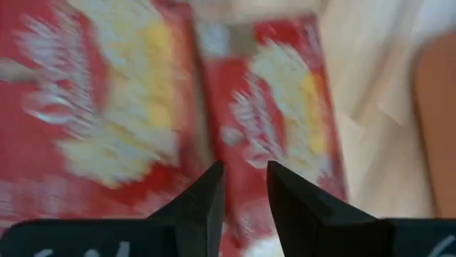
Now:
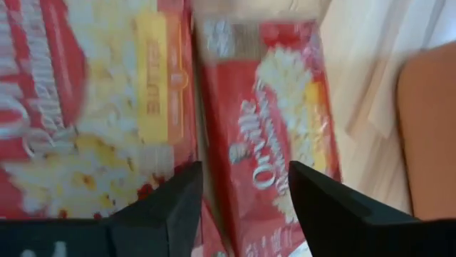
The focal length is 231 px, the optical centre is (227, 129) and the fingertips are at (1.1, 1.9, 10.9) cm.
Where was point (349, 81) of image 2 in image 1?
[355, 70]
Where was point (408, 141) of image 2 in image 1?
[427, 128]
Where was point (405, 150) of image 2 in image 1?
[425, 138]
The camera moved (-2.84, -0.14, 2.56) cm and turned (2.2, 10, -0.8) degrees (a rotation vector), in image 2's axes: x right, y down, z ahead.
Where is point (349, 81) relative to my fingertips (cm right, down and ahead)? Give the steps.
Same point in image 1: (355, 70)
Lens distortion: small
With the camera's turn undone = (355, 70) rotated by (-2.2, -10, 0.8) degrees = (306, 85)
Disparity in x = 306 - 349 = -43 px
Pixels from centre = 306 - 227 = 79 px
Depth = (focal length * move right - pixels from centre * move ahead) / disparity = (231 * (-2.84) - 79 * 2.56) / (-43) = (-656.04 - 202.24) / (-43) = -858.28 / (-43) = 20.0 cm
Right of the camera ~ 10.7 cm
Down from the camera ~ -4.3 cm
Offset = (right, down, depth) - fingertips = (10.7, -4.3, 20.0) - (1.1, 1.9, 10.9) = (9.6, -6.2, 9.1) cm
Between the fingers? no
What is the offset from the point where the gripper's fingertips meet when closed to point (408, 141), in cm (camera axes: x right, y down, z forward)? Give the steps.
Same point in image 1: (427, 128)
Lens distortion: small
With the camera's turn undone = (427, 128) rotated by (-2.2, -10, 0.8) degrees = (365, 139)
Disparity in x = 365 - 408 = -43 px
Pixels from centre = 365 - 227 = 138 px
Depth = (focal length * move right - pixels from centre * move ahead) / disparity = (231 * (-2.84) - 138 * 2.56) / (-43) = (-656.04 - 353.28) / (-43) = -1009.32 / (-43) = 23.5 cm
Right of the camera ~ 18.7 cm
Down from the camera ~ 1.2 cm
Offset = (right, down, depth) - fingertips = (18.7, 1.2, 23.5) - (1.1, 1.9, 10.9) = (17.6, -0.7, 12.6) cm
Between the fingers? no
